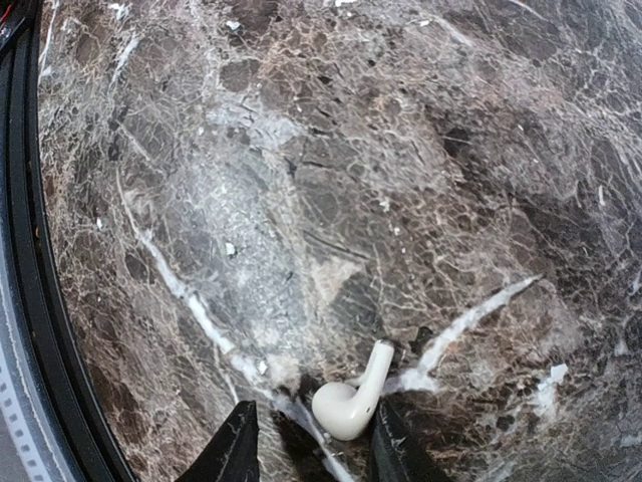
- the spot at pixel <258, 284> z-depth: 4in
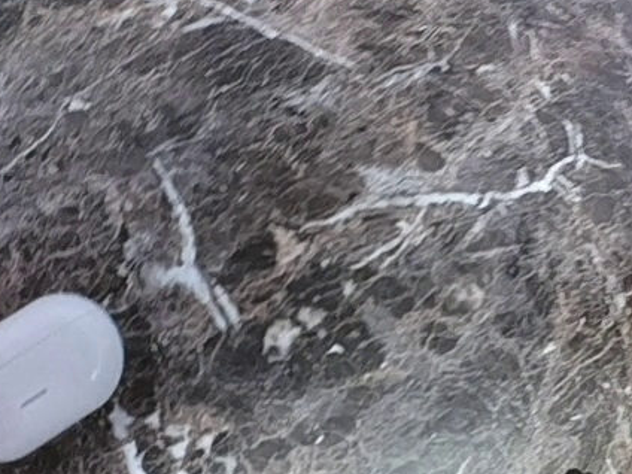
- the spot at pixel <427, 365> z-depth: 8in
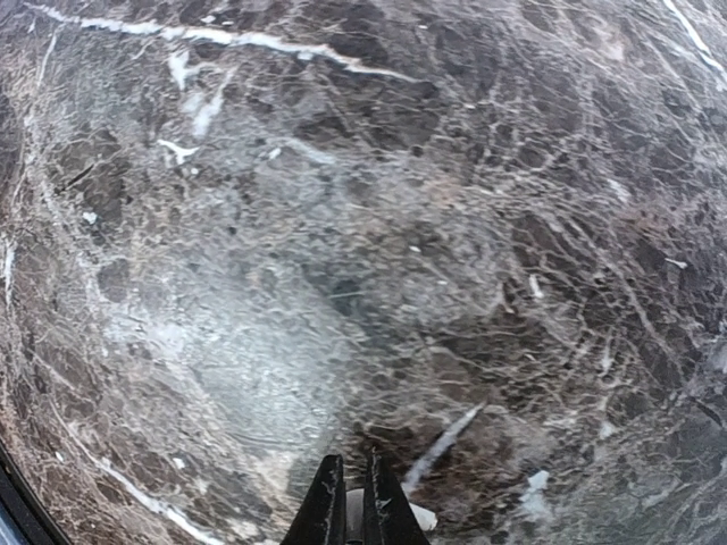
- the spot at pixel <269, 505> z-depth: 4in
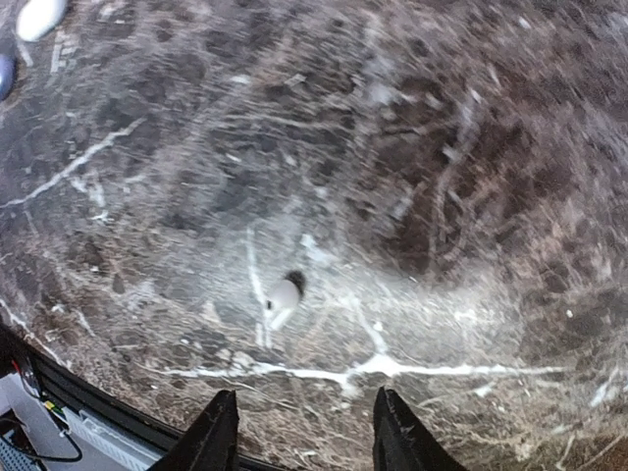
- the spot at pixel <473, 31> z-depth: 5in
